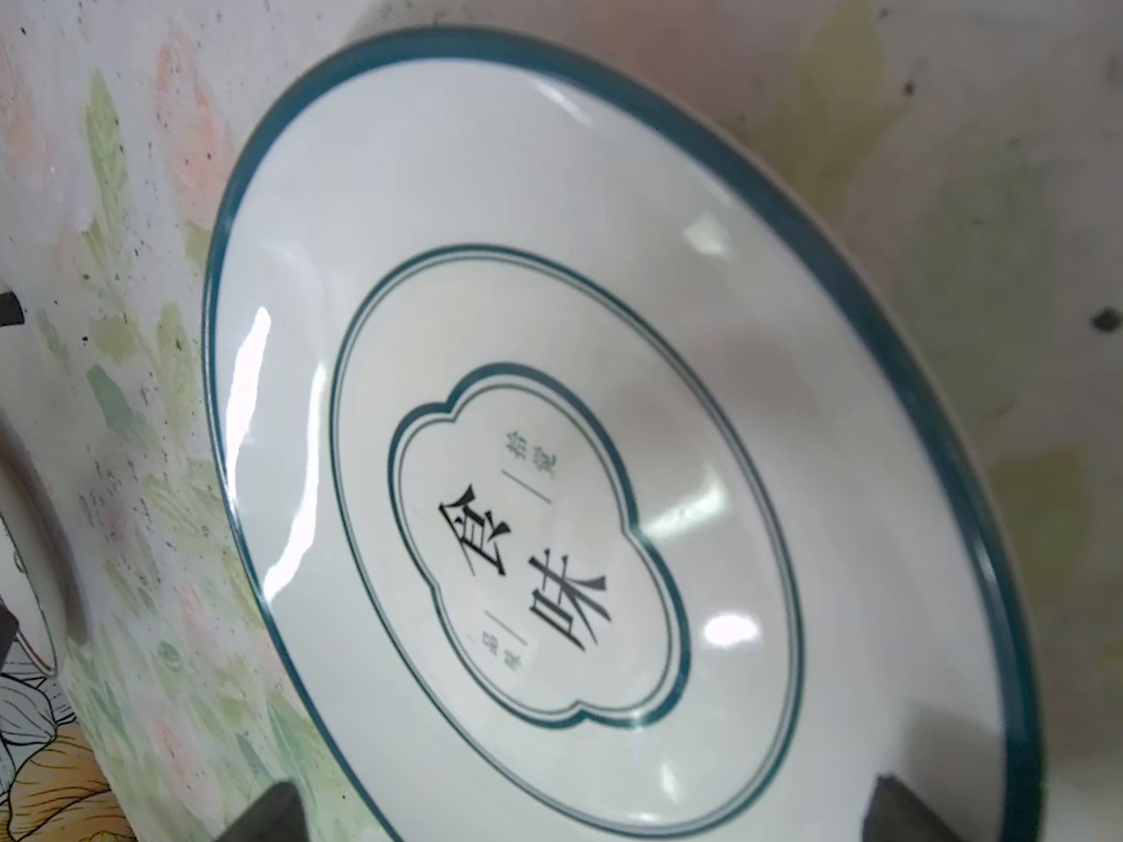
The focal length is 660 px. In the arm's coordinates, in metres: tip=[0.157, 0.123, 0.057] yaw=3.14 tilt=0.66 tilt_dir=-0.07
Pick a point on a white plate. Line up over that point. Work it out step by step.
White plate: pixel (612, 521)
Where the gripper would land: (706, 655)
Gap right in the image ≈ -0.022 m
Gap up in the image ≈ 0.018 m
Image right, in the arm's axes = (cos(yaw), sin(yaw)) = (cos(3.14), sin(3.14)) = (-1.000, 0.002)
Image up, in the arm's axes = (-sin(yaw), cos(yaw)) = (-0.002, -1.000)
Move = gap right · image right + gap up · image up = -0.022 · (-1.000, 0.002) + 0.018 · (-0.002, -1.000) = (0.022, -0.018) m
Goal = tip + move = (0.157, 0.123) + (0.022, -0.018) = (0.179, 0.105) m
Distance to move = √(0.022² + (-0.018)²) = 0.028 m
Lined up already (within 0.02 m)? 0.028 ≥ 0.02, so no
